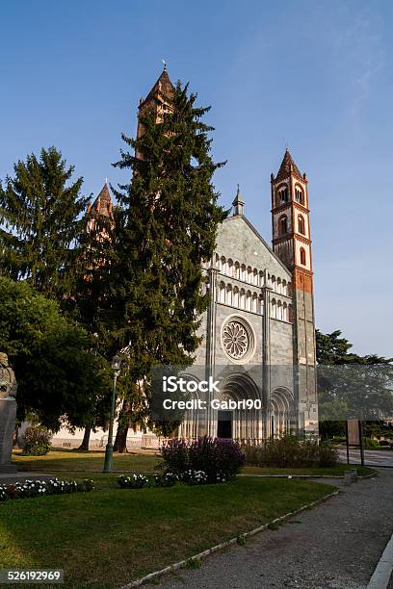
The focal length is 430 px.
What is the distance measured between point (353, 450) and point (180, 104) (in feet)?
115

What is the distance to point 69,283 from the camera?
78.2 feet

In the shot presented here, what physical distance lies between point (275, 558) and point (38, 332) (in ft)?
42.5

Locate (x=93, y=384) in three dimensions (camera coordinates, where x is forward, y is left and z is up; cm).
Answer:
(1772, 423, -372)

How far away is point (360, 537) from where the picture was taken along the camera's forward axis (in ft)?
24.5

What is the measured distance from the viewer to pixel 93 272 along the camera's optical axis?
25219 mm

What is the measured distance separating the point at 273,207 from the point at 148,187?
88.7 ft

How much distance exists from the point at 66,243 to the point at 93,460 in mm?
11905

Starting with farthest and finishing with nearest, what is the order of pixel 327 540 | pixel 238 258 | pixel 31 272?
pixel 238 258 > pixel 31 272 > pixel 327 540

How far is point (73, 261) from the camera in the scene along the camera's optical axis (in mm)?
24469

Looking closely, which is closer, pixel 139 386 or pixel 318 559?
pixel 318 559

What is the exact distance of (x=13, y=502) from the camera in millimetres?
8062

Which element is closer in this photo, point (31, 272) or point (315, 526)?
point (315, 526)

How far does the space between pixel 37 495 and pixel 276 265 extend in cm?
3820

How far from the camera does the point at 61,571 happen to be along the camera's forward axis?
4.75 metres

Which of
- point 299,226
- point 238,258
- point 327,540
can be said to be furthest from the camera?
point 299,226

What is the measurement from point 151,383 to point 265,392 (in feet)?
58.8

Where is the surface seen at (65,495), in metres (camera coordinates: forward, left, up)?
(9.22, 2.80, -4.31)

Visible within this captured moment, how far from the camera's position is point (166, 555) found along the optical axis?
225 inches

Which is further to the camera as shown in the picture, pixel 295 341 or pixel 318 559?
pixel 295 341

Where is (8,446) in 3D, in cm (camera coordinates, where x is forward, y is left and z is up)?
(1153, 506, -407)

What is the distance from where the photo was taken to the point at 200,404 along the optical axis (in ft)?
112

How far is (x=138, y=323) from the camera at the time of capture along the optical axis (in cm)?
2353
